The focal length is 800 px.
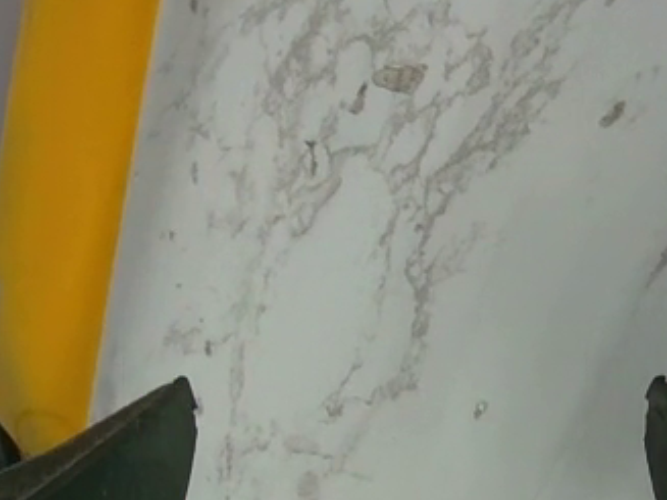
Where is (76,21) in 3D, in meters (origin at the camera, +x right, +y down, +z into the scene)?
(-0.159, -0.143, 0.529)

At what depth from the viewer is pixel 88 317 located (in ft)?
1.522

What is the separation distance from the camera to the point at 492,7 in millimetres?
214

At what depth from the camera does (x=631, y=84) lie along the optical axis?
172 mm

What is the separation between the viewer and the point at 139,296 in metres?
0.409

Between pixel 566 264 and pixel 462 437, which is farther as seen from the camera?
pixel 462 437

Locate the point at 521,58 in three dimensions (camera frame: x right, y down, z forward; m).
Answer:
(0.048, -0.049, 0.202)

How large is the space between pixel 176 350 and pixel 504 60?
215 mm

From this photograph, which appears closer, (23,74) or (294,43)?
(294,43)

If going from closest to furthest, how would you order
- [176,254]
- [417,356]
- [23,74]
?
[417,356] → [176,254] → [23,74]

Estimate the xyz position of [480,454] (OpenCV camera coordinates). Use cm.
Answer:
(3.7, 5.1, 19.6)

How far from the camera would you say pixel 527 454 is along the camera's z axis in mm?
183

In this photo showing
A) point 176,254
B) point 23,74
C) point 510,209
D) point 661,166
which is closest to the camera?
point 661,166

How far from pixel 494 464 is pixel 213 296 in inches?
6.82

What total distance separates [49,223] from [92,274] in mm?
79

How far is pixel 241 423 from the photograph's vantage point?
303 mm

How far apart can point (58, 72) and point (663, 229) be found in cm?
47.1

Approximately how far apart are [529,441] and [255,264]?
0.152 m

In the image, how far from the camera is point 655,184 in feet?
0.533

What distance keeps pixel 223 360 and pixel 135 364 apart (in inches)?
3.78

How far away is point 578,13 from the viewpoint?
188 mm

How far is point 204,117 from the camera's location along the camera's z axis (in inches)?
14.43

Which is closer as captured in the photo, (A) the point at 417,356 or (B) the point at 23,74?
(A) the point at 417,356
